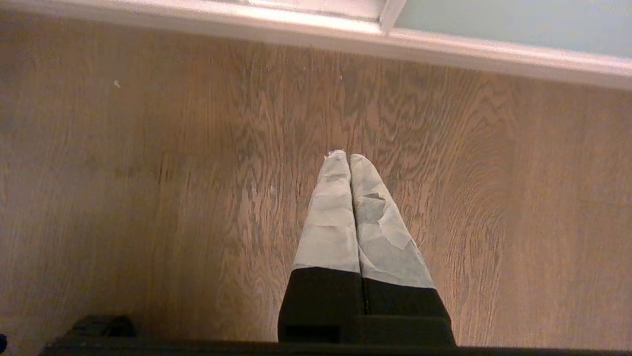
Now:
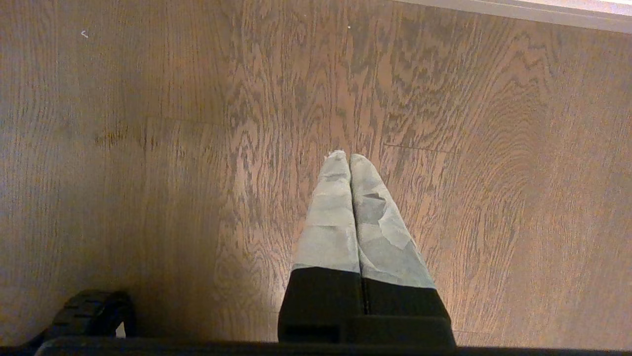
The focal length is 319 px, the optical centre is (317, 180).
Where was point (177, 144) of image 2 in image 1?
[189, 176]
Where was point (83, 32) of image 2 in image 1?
[115, 81]
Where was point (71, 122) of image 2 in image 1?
[96, 157]
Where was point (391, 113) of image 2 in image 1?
[379, 149]
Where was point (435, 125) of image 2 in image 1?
[418, 159]
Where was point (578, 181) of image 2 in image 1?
[551, 209]
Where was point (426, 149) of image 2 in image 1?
[412, 180]
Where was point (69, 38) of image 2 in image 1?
[103, 86]
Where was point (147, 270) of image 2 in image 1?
[152, 296]
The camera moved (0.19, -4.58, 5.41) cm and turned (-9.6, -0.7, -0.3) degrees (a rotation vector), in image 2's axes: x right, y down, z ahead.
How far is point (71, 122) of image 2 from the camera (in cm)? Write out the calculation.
Same point in image 1: (96, 157)
Lens distortion: small
Corrected for the turn = (96, 157) rotated by (9.6, 0.7, 0.3) degrees = (96, 101)
Parallax in x = 96 - 71 = 25 px
Pixels from centre = 96 - 317 = -221 px
Depth = (focal length · move right - pixels from centre · move ahead) / parallax = (319 · 0.19 - (-221) · 5.41) / 25 = (60.61 - (-1195.61)) / 25 = 1256.22 / 25 = 50.2 cm
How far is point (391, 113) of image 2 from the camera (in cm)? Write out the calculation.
Same point in image 1: (379, 149)
Lens distortion: small
Corrected for the turn = (379, 149) rotated by (9.6, 0.7, 0.3) degrees = (385, 94)
Parallax in y = 94 - 113 = -19 px
Pixels from centre = 94 - 180 = -86 px
Depth = (focal length · move down - pixels from centre · move ahead) / parallax = (319 · (-4.58) - (-86) · 5.41) / (-19) = (-1461.02 - (-465.26)) / (-19) = -995.76 / (-19) = 52.4 cm
